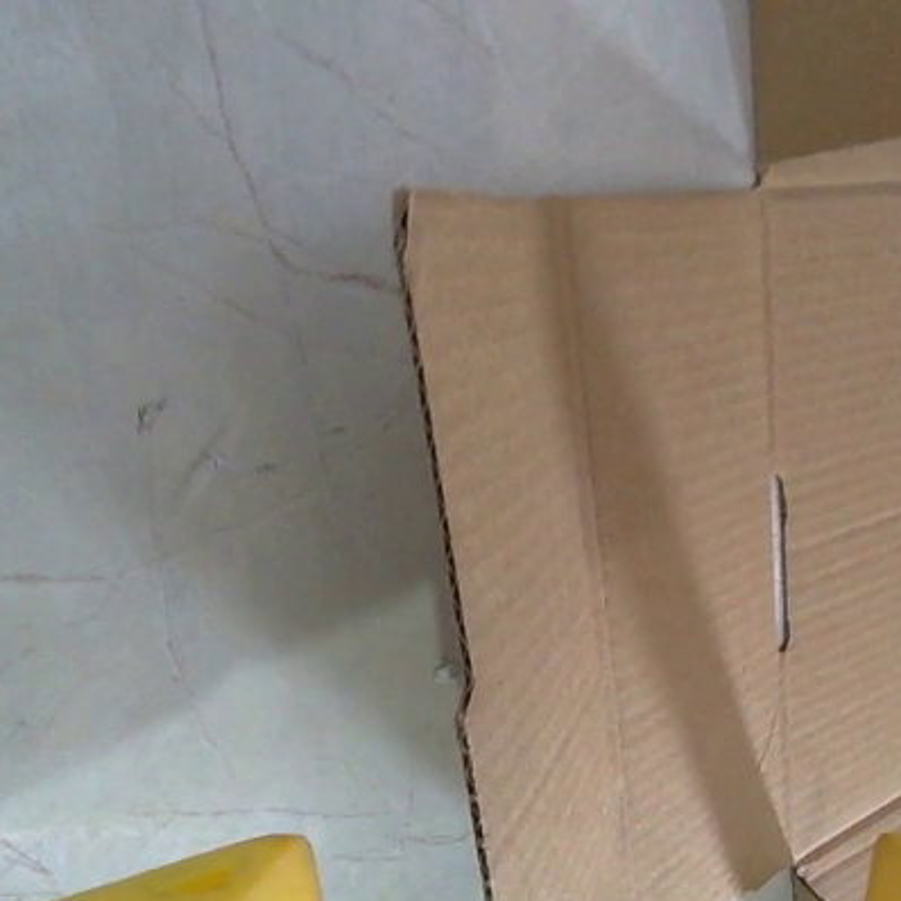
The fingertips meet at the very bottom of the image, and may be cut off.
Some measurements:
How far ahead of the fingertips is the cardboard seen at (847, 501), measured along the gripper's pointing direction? 11.3 centimeters
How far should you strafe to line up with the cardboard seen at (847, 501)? right by 5.8 centimeters
